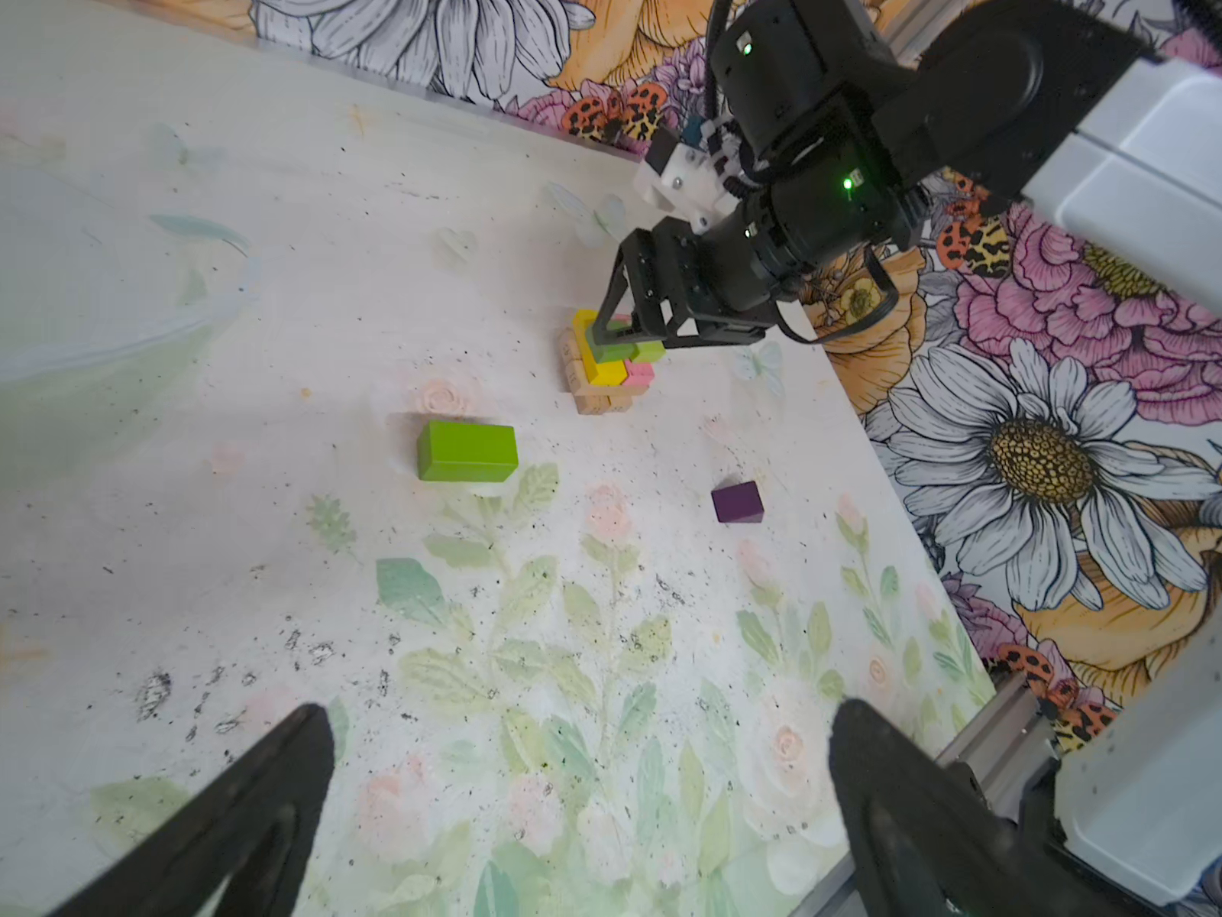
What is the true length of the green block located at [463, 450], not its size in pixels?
6.4cm
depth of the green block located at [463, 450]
33.8cm
